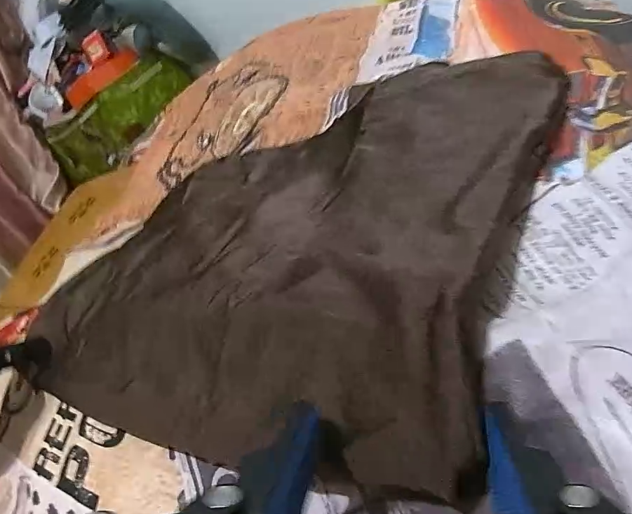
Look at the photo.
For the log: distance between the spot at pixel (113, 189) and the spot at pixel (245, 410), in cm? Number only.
75.8
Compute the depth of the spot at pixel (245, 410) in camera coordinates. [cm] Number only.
15.1
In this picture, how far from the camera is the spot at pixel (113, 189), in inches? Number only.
30.8
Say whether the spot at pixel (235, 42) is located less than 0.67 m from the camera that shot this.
No.
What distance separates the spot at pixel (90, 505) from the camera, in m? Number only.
0.159
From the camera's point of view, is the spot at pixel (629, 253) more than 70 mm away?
Yes.
